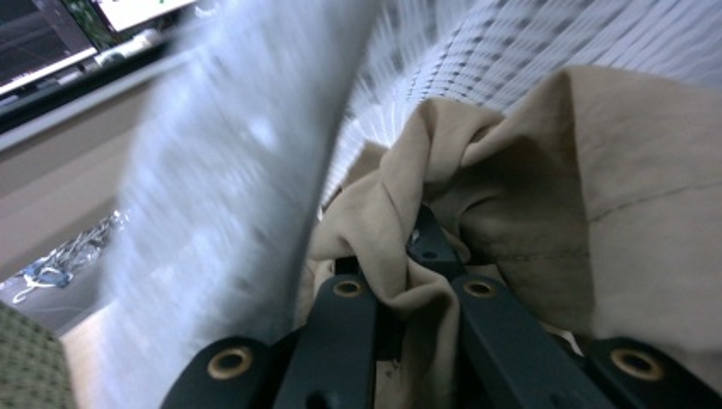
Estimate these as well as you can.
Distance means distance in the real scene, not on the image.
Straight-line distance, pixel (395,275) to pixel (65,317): 188 cm.
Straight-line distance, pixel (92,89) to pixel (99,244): 100 cm.
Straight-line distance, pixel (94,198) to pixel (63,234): 15 cm.
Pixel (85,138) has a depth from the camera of 124 cm.
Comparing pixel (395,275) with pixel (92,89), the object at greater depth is pixel (92,89).
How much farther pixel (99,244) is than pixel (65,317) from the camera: 39 cm.
